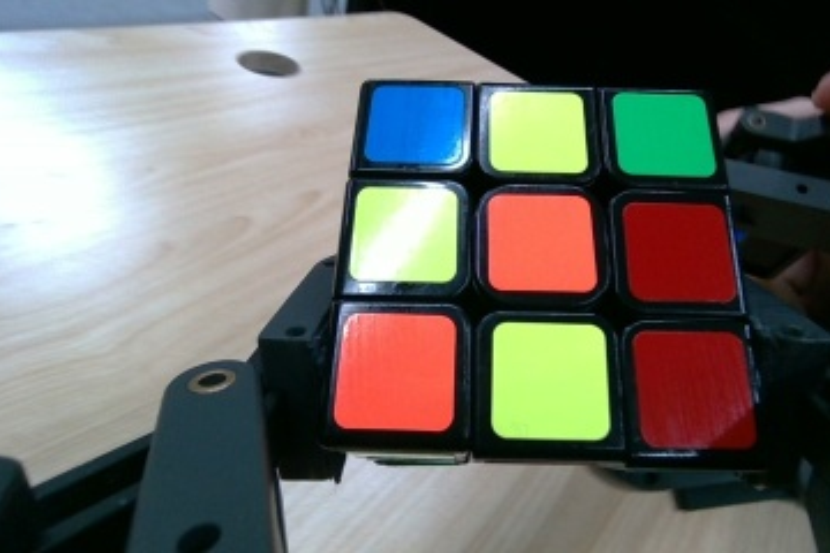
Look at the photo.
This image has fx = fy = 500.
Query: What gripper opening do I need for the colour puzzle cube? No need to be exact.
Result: Just about 6 cm.
